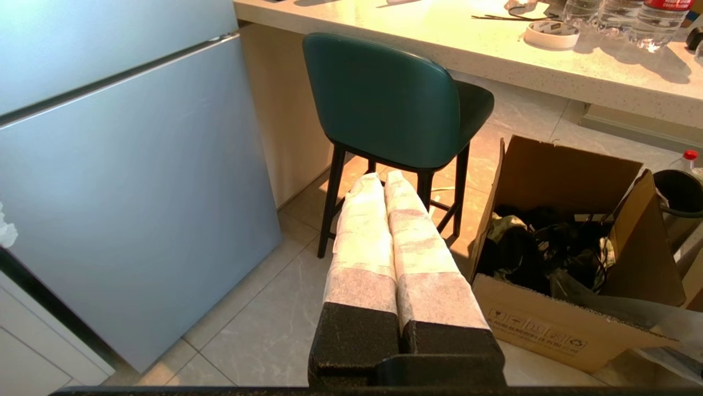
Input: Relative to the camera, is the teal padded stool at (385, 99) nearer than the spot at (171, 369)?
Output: Yes
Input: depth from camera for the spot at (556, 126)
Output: About 2034 mm
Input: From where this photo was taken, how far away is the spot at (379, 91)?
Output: About 757 mm
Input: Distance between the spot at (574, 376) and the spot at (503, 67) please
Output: About 902 mm
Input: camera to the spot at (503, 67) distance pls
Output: About 611 mm
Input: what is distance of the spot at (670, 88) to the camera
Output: About 510 mm
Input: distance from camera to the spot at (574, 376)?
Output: About 995 mm
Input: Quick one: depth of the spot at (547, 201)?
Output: About 1232 mm
